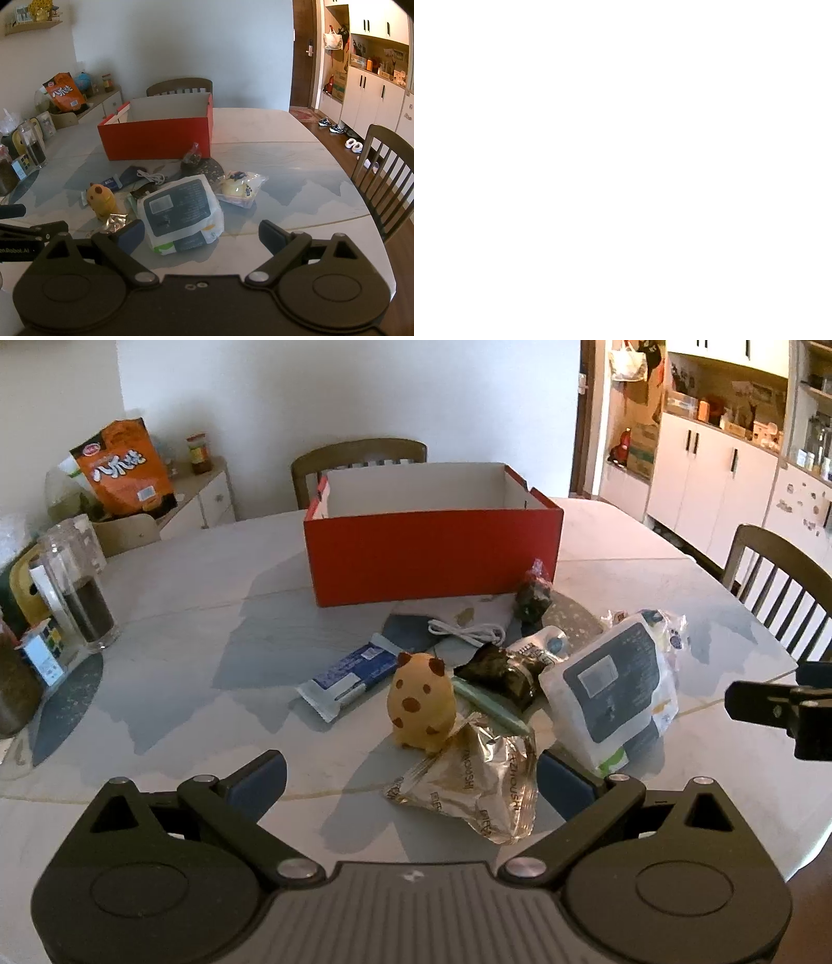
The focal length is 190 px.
depth to the tissue pack at column 181, row 211: 10.4 in.
the point at column 154, row 251 camera depth: 10.0 in.
sensor-to-point at column 322, row 97 distance: 94.9 in.
the point at column 345, row 279 distance from viewpoint: 1.8 in.
nearer of the point at column 239, row 220 and the point at column 327, row 84: The point at column 239, row 220.
the point at column 342, row 134 camera depth: 82.3 in.
the point at column 311, row 33 depth: 78.2 in.
